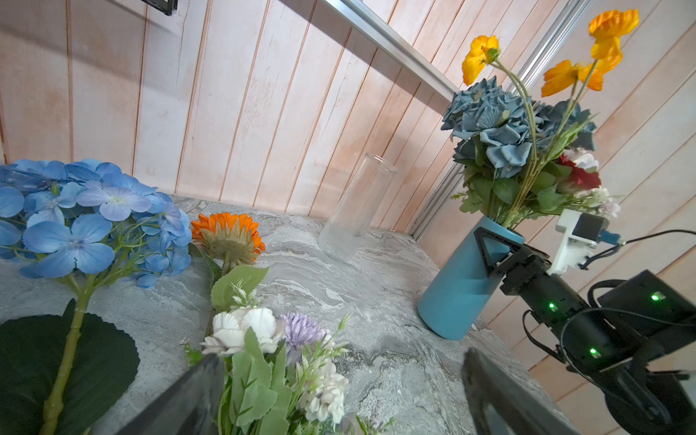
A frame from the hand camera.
In a horizontally mirrored copy of this shot, the blue hydrangea at (86, 218) sits on which side of the white-lilac sprig at (270, 330), left or right?
right
Should I advise someone starting from the blue vase at (463, 290) to search to the right in the image for the blue hydrangea at (86, 218)?
no
Is the blue vase at (463, 290) inside a full-height crop that spans from the image's right edge to the gripper?
yes
If this photo were turned upside down, which would then appear lower in it: the blue hydrangea at (86, 218) or the blue vase at (463, 290)?
the blue hydrangea
